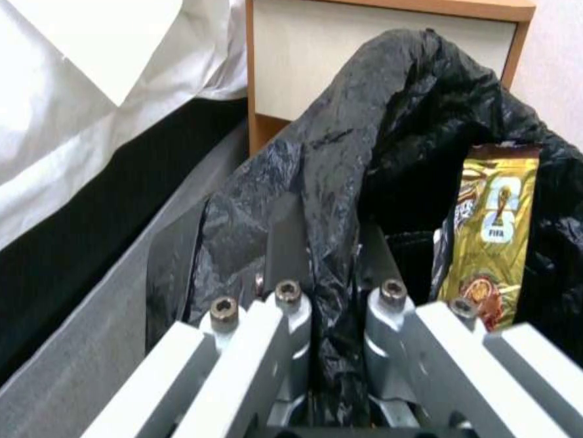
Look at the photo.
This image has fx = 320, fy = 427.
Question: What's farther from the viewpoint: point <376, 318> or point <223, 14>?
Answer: That's point <223, 14>.

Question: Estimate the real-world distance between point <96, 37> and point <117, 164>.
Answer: About 18.8 cm.

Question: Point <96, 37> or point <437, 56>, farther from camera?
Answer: Probably point <96, 37>.

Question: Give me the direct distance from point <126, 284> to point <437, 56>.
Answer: That's roughly 42.8 cm.

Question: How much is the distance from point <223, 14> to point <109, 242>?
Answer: My estimate is 26.6 cm.

